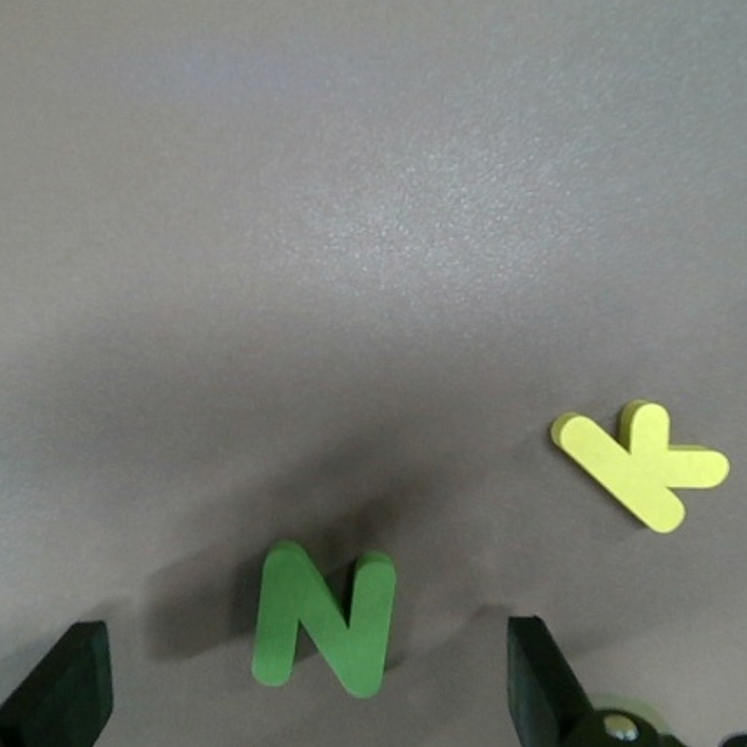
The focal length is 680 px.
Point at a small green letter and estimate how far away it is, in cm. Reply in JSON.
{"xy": [353, 643], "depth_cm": 14.9}
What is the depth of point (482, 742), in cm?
15.7
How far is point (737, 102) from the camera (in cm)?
14.4
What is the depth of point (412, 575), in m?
0.154
